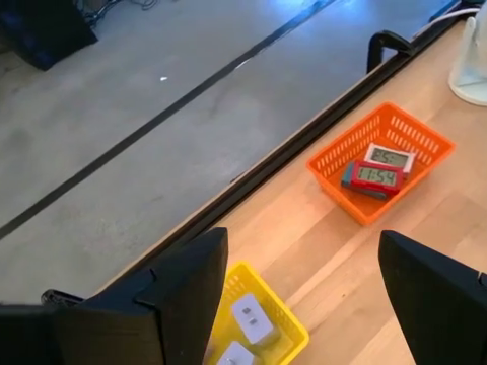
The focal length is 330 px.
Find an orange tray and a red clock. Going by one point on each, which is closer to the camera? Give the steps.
Orange tray: pixel (389, 128), depth ≈ 47.2 cm
Red clock: pixel (375, 176), depth ≈ 42.3 cm
Comparison: 42.3 < 47.2
Closer: red clock
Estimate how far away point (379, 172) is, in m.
0.426
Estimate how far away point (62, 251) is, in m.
1.494
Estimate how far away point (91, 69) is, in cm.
222.8
